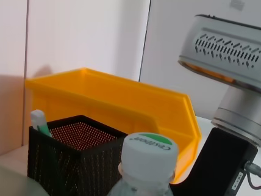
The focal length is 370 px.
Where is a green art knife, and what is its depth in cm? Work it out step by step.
Location: (39, 122)
Opposite edges: (34, 109), (42, 133)
Span in pixels = √((42 − 34)² + (133 − 109)²) = 25 px
True span ≈ 2.4 cm
Distance from the camera = focal length × true span / span in pixels = 370 × 2.4 / 25 = 35.5 cm
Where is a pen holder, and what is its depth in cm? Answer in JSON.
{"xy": [73, 166], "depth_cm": 34.8}
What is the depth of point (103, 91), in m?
0.59
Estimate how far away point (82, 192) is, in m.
0.36
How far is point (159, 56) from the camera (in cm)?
91.2
